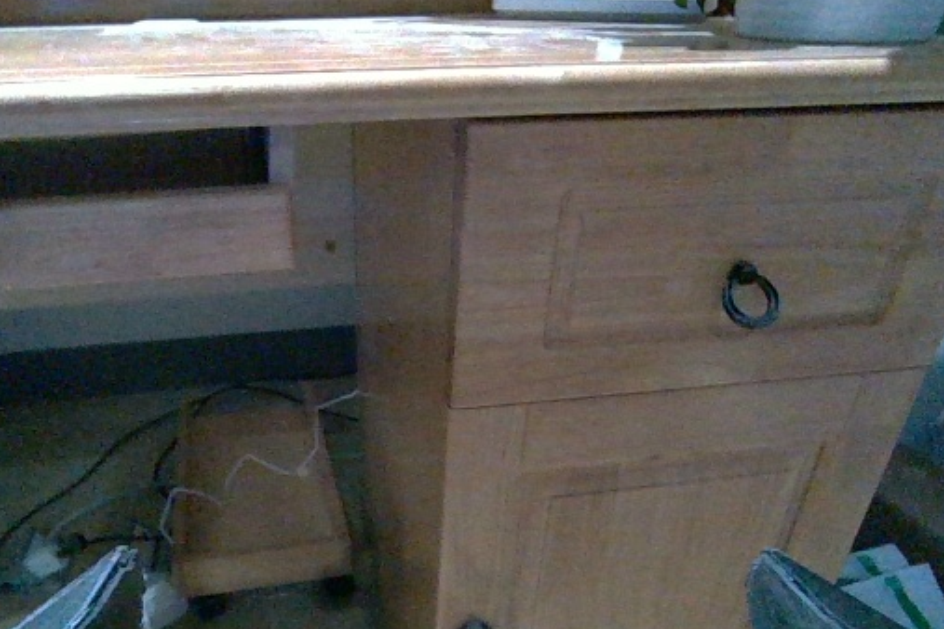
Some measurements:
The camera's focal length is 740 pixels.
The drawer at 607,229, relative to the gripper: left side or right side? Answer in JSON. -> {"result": "right"}
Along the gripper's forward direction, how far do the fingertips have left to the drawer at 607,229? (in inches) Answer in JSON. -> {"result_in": 15.4}
